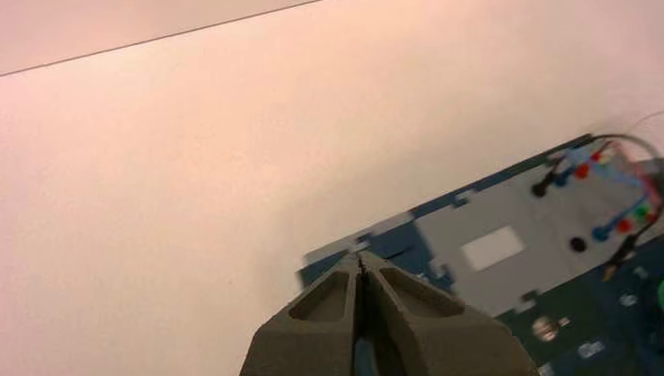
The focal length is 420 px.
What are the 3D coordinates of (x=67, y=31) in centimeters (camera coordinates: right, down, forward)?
(-33.4, -19.8, 53.3)

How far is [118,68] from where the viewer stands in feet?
1.852

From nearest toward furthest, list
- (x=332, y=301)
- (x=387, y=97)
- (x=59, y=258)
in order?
(x=332, y=301)
(x=59, y=258)
(x=387, y=97)

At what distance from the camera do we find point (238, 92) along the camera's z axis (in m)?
0.542

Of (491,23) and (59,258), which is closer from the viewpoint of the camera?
(59,258)

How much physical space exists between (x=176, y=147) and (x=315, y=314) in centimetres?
46.0

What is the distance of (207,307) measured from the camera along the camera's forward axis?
1.383 ft

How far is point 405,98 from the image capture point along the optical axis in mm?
532

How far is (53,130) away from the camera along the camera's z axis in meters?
0.523

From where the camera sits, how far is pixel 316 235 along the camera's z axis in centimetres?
45.3

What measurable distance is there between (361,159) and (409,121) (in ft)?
0.262

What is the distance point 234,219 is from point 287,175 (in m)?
0.077

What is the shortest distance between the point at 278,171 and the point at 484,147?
0.242 metres

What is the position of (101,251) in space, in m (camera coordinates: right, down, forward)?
(-0.248, 0.069, 0.451)

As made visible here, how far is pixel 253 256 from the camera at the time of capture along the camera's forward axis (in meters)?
0.445

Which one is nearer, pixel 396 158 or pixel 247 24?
pixel 396 158

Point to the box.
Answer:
[524,245]

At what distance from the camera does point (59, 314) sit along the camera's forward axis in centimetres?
42.2
